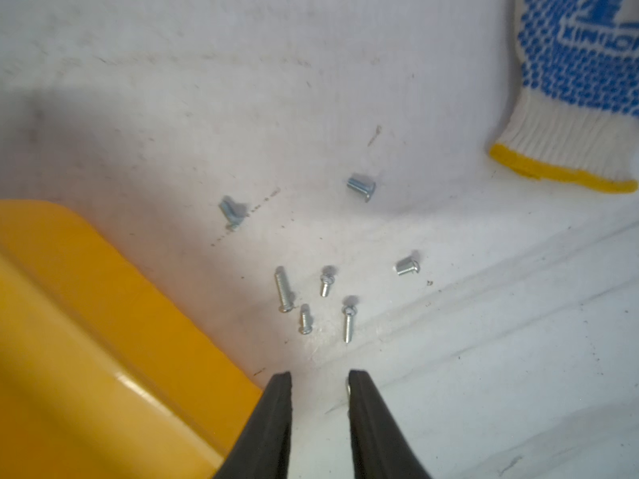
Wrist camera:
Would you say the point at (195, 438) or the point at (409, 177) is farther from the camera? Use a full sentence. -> Measured from the camera, the farther of the point at (195, 438) and the point at (409, 177) is the point at (409, 177).
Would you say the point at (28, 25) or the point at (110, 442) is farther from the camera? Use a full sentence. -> Measured from the camera, the farther of the point at (28, 25) and the point at (110, 442) is the point at (110, 442).
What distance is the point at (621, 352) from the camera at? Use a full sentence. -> In camera coordinates, the point at (621, 352) has a depth of 17.9 cm.
